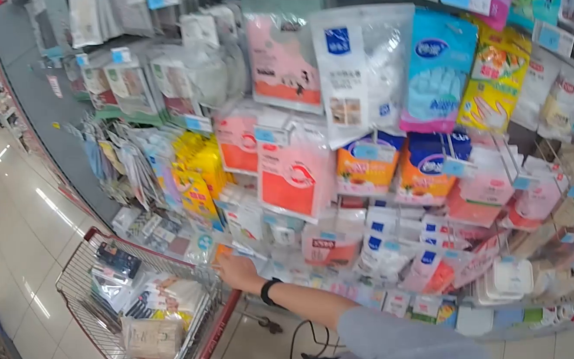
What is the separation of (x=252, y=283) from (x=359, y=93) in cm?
52.2

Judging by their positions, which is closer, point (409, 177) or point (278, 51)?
point (278, 51)

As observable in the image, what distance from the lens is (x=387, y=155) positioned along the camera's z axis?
50.8 centimetres

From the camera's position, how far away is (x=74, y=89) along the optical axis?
117.5 centimetres

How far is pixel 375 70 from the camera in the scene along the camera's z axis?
1.597 feet

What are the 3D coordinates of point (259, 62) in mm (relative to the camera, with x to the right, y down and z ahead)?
(-68, -288, 611)

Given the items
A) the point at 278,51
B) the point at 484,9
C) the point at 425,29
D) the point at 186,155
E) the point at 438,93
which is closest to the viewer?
the point at 484,9

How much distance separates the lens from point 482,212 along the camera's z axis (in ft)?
2.170

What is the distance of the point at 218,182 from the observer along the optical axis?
3.395 feet

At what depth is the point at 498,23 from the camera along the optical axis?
28.0cm

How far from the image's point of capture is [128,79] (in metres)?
0.810

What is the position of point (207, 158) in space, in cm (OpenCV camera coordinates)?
(-29.9, -7.5, 97.5)

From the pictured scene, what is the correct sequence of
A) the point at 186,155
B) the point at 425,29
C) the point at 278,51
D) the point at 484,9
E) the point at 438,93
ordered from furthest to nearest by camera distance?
1. the point at 186,155
2. the point at 278,51
3. the point at 438,93
4. the point at 425,29
5. the point at 484,9

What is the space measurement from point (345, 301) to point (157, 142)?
3.141 feet

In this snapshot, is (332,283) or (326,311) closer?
(326,311)

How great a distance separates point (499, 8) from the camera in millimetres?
258

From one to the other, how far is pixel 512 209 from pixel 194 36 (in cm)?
104.8

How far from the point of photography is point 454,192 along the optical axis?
27.48 inches

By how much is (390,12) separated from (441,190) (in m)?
0.518

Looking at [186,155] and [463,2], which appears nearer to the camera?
[463,2]

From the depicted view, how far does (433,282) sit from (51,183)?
3643mm

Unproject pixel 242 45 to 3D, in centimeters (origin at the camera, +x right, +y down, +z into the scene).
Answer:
(-11.1, -33.3, 60.2)

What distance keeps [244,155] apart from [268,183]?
7.28 inches
